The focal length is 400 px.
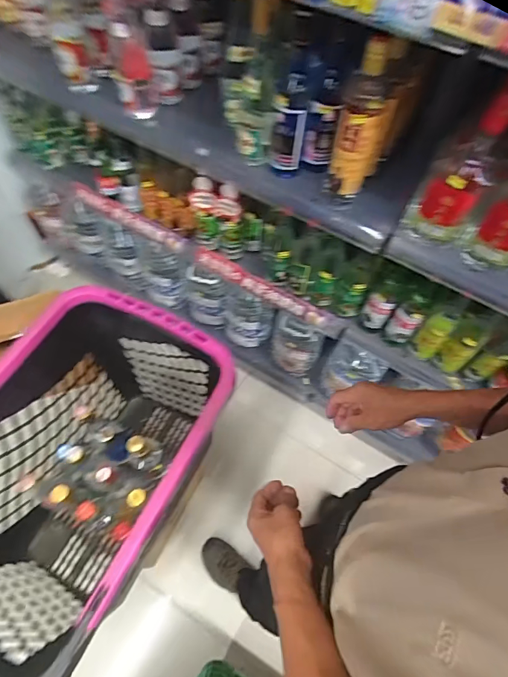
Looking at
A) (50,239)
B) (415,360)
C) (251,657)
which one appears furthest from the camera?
(50,239)

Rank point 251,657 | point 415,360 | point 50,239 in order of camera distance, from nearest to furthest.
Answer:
point 415,360 → point 251,657 → point 50,239

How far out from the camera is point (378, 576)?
317 millimetres

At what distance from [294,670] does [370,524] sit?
0.460ft

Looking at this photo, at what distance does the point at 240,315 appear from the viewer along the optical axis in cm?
119.0

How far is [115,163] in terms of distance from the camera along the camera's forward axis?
41.79 inches

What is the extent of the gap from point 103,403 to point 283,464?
0.617m

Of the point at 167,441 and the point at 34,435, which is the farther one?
the point at 167,441

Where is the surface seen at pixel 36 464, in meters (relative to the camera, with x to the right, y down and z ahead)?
(-0.457, 0.265, 0.840)

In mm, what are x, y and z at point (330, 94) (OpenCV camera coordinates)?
(125, -397, 650)

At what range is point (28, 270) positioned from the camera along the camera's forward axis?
5.510ft

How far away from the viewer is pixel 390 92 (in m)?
0.612

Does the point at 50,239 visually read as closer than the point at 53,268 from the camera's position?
Yes

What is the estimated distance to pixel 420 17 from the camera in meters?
0.442

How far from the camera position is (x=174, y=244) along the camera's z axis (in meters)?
1.174

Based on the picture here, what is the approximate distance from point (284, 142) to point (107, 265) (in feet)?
3.048

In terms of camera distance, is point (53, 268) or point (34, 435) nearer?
point (34, 435)

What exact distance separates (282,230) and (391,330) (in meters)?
0.342

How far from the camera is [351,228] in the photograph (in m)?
0.759

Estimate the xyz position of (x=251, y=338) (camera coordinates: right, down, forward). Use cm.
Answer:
(-0.9, -0.1, 129.0)

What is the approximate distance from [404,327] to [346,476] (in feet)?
2.073

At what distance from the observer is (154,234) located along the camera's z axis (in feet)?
3.836

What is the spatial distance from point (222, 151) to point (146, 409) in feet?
2.250
